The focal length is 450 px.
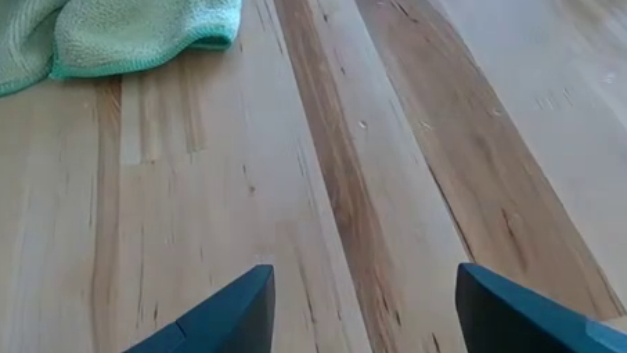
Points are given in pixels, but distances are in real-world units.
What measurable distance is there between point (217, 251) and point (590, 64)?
7.69 inches

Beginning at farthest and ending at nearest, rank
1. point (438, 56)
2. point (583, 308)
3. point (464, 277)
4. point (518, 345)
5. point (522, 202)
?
point (438, 56) → point (522, 202) → point (583, 308) → point (464, 277) → point (518, 345)

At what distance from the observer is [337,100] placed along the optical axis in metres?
0.22

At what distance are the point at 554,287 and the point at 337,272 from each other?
0.08 m

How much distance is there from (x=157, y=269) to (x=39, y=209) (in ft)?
0.22

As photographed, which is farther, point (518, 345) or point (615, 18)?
point (615, 18)

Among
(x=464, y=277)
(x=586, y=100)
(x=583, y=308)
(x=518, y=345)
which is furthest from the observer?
(x=586, y=100)

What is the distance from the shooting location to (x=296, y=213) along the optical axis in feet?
0.60

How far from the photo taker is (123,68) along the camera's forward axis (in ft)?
0.76

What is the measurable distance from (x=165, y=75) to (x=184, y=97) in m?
0.02

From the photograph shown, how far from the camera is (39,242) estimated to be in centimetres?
18.7

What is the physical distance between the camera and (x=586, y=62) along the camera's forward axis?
0.710 ft

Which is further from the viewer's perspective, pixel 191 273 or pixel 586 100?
pixel 586 100

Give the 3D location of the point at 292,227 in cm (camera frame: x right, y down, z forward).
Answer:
(-0.8, 2.1, 17.9)

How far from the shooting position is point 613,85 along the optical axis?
0.21 metres

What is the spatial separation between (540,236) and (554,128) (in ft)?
0.18

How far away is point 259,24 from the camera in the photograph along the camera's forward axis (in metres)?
0.26

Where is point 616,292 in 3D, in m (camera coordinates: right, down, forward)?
(0.107, 0.041, 0.151)

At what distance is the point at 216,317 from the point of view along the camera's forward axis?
0.247 ft

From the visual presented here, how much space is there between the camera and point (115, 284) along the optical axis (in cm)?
17.2

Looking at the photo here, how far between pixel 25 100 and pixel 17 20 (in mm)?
39

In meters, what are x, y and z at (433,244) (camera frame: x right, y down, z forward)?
(0.046, 0.026, 0.169)
